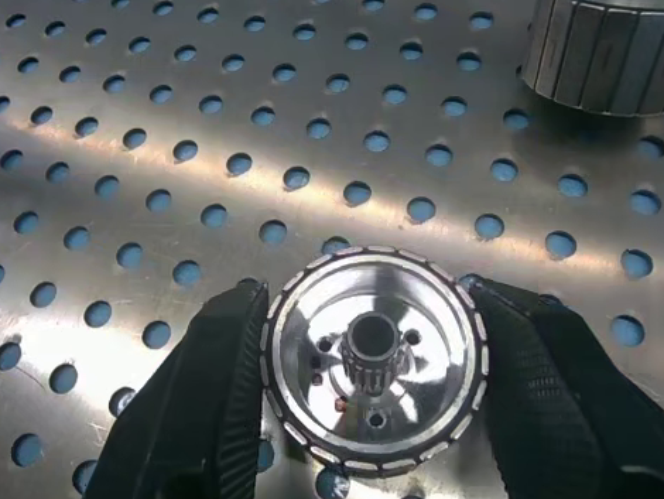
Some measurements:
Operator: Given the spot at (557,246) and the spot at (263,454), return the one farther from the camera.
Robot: spot at (557,246)
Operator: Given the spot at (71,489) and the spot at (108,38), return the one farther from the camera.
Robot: spot at (108,38)
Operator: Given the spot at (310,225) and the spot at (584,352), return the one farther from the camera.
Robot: spot at (310,225)
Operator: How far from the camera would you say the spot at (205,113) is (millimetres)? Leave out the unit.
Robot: 154
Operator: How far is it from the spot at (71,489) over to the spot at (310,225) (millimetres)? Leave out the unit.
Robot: 76
